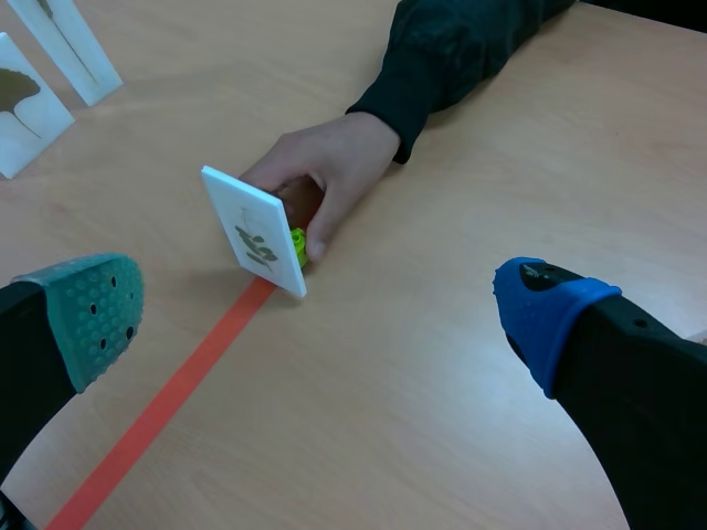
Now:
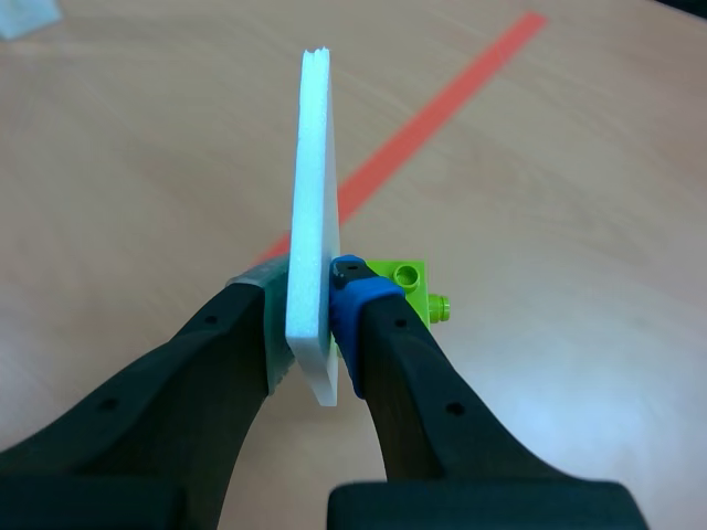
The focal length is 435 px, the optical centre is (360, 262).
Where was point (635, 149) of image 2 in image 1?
[551, 122]
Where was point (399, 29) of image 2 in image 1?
[370, 53]
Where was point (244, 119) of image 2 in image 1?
[267, 140]
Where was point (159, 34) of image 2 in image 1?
[194, 84]
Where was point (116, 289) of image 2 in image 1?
[205, 264]
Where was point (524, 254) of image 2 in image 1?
[470, 207]
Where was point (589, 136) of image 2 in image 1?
[517, 117]
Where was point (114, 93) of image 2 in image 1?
[172, 133]
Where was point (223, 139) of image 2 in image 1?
[255, 156]
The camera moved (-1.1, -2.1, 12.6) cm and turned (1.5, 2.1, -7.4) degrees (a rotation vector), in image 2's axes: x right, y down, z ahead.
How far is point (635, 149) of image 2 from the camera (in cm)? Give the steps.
In image 1: (551, 122)
Lens distortion: small
Without the rotation = (551, 122) rotated by (-1.5, -2.1, 7.4) degrees = (546, 161)
Parallax in x = 546 - 635 = -89 px
Pixels from centre = 546 - 360 = 186 px
Depth = (focal length × move right - pixels from centre × move ahead) / parallax = (435 × (-1.1) - 186 × 12.6) / (-89) = (-478.5 - 2343.6) / (-89) = -2822.1 / (-89) = 31.7 cm
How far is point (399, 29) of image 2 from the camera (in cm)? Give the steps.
In image 1: (370, 53)
Lens distortion: small
Without the rotation = (370, 53) rotated by (-1.5, -2.1, 7.4) degrees = (380, 69)
Parallax in y = 69 - 29 = 40 px
Pixels from centre = 69 - 262 = -193 px
Depth = (focal length × move down - pixels from centre × move ahead) / parallax = (435 × (-2.1) - (-193) × 12.6) / 40 = (-913.5 - (-2431.8)) / 40 = 1518.3 / 40 = 38.0 cm
